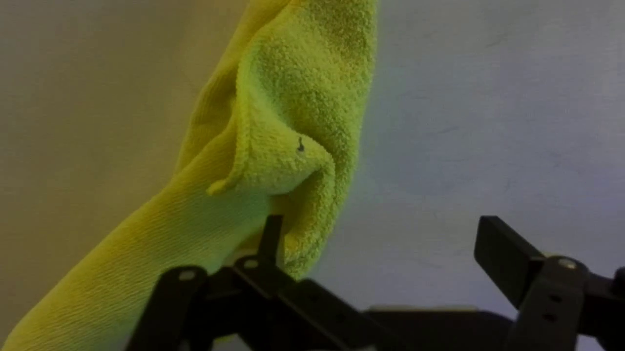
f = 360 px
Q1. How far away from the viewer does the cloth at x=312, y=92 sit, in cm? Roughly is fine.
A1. approx. 18 cm

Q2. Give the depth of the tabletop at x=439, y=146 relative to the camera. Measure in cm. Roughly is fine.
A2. approx. 23 cm

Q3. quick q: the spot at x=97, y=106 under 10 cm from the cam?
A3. no

